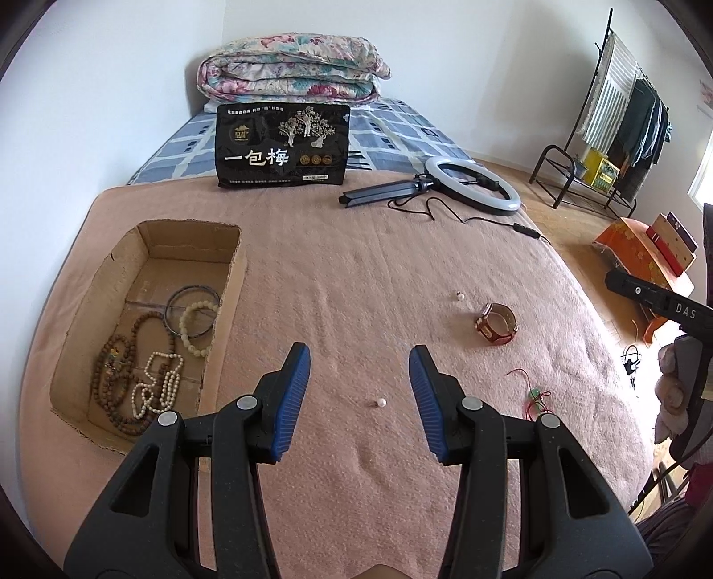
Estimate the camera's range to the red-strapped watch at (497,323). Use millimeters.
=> 325 mm
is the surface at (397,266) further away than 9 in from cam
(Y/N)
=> Y
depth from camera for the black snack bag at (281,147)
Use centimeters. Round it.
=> 42 cm
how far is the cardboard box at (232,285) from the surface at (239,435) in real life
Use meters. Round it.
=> 0.22 m
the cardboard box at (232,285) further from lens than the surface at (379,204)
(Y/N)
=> N
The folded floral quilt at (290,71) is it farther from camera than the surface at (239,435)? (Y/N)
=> Y
